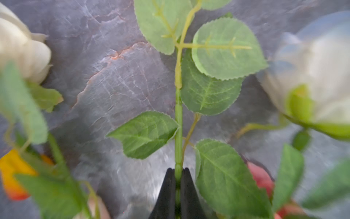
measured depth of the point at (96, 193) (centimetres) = 13
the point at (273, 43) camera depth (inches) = 4
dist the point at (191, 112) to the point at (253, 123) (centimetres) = 6
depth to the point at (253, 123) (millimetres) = 115
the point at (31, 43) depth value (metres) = 0.10
